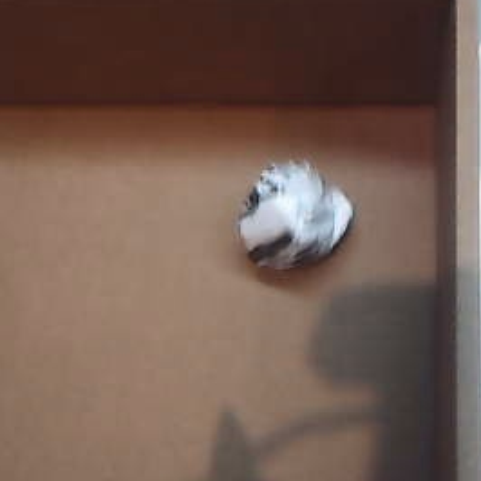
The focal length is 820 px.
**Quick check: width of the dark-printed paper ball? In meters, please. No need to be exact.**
approx. 0.03 meters

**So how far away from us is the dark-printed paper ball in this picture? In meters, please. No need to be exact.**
approx. 0.23 meters

